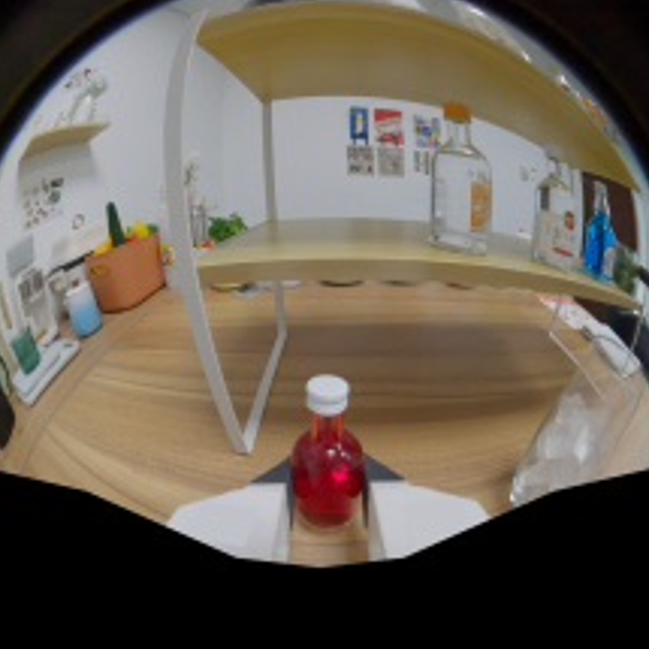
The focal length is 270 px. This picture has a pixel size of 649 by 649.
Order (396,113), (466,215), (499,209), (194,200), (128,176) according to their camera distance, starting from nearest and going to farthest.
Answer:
(466,215), (128,176), (194,200), (396,113), (499,209)

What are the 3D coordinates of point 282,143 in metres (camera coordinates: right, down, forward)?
(-0.294, -1.295, 1.535)

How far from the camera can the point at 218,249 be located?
6.11 inches

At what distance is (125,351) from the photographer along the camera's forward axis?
334mm

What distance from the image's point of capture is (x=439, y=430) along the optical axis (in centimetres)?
21.2

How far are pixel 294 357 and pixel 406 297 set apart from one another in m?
0.273

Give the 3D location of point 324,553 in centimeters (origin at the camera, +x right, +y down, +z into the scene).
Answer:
(0.1, 14.7, 12.0)

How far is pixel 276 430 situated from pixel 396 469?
0.111m

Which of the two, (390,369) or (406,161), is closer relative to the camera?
(390,369)

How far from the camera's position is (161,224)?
0.500 meters

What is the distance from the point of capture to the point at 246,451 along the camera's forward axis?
19.1 centimetres

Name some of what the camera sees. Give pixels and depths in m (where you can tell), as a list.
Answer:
- white shelf leg (200, 327): 0.135 m
- wooden tabletop (436, 369): 0.291 m
- wall shelf (64, 134)
- clear drinking glass (565, 439)
- white-framed shelf (390, 258): 0.116 m
- tan cap (457, 113)

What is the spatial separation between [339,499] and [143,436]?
0.696 ft

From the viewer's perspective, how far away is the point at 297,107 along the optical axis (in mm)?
1391

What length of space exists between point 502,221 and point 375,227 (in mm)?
2202

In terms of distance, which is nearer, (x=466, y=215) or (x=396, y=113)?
(x=466, y=215)

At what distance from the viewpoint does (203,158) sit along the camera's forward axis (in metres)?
1.305

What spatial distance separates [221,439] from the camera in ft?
0.682
